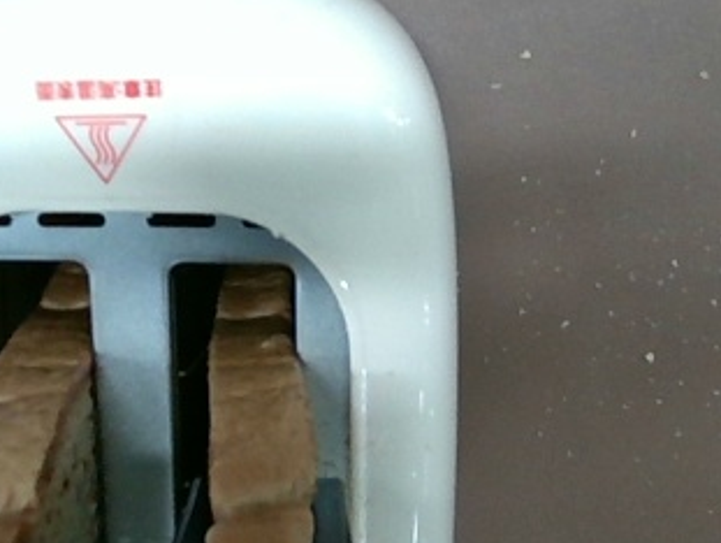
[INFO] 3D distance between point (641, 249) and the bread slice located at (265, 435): 8.6 inches.
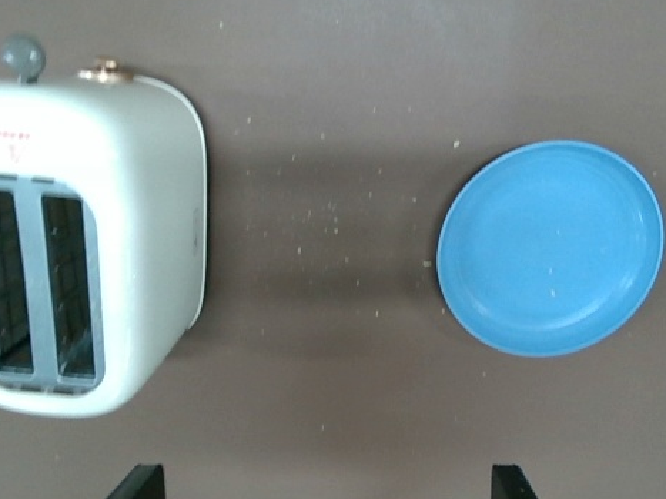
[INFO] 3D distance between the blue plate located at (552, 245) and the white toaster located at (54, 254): 15.6 inches.
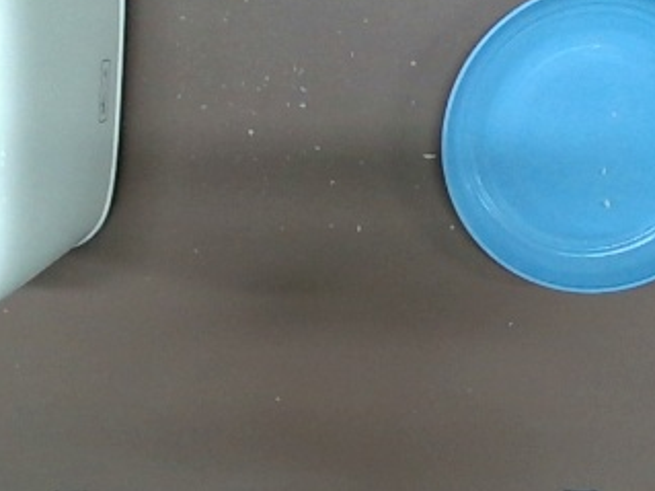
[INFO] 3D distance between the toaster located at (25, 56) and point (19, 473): 14.4 inches.
